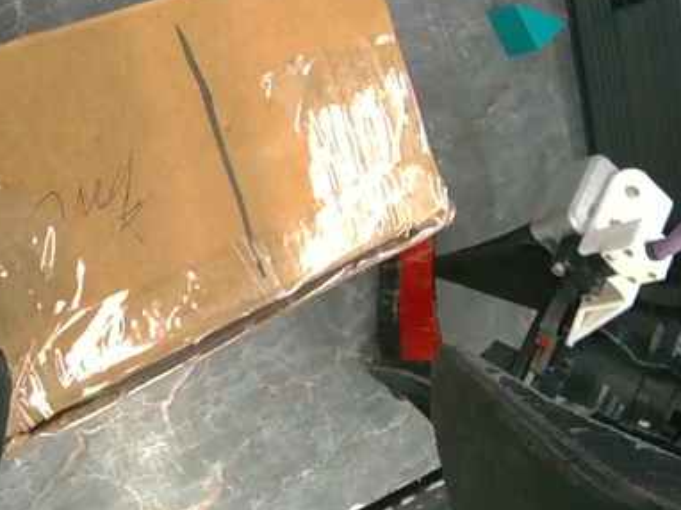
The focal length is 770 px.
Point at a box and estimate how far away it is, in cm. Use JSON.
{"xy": [148, 170], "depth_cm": 24.7}
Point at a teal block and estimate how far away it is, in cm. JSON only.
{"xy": [526, 27], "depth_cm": 50.2}
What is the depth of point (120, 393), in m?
0.24
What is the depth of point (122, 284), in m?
0.24
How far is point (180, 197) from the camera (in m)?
0.25
